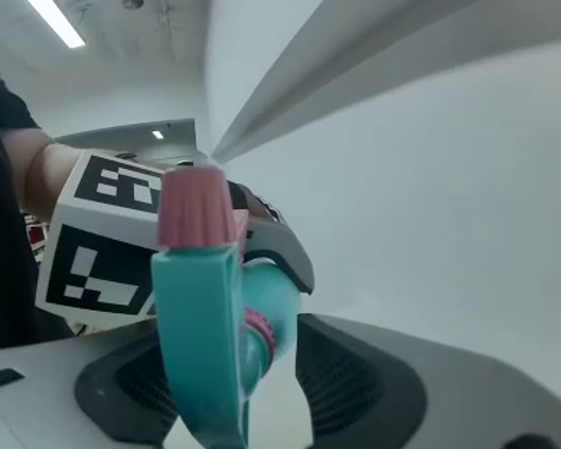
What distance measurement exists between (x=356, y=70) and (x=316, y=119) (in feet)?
0.742

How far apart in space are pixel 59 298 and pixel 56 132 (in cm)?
397.7

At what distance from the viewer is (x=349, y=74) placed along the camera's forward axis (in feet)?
1.592

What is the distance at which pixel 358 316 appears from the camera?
62.4 cm

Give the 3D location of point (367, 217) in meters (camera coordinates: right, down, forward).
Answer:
(0.221, -0.017, 0.548)

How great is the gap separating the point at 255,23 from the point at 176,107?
8.730ft

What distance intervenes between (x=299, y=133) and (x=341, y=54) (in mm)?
346

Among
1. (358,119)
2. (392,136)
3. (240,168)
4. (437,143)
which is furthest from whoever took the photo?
(240,168)

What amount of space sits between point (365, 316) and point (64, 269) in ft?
2.183

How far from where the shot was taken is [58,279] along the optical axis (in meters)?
0.070

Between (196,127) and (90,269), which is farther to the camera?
(196,127)

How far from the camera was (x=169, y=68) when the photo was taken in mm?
2430

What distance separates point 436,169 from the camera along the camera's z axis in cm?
35.1

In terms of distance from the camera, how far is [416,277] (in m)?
0.428

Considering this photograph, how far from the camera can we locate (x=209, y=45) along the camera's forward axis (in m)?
1.594

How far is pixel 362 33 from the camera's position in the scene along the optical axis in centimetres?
38.9

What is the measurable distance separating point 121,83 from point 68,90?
2.960 feet

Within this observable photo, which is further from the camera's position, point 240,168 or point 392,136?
point 240,168

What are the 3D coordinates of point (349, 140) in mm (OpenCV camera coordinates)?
(188, -219, 552)

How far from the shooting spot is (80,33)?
1079 mm

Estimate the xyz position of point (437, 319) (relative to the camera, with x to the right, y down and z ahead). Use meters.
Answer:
(0.316, 0.189, 0.380)

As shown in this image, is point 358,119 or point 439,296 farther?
point 358,119

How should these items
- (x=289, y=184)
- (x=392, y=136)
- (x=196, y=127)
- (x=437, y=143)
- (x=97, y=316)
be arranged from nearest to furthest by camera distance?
(x=97, y=316)
(x=437, y=143)
(x=392, y=136)
(x=289, y=184)
(x=196, y=127)
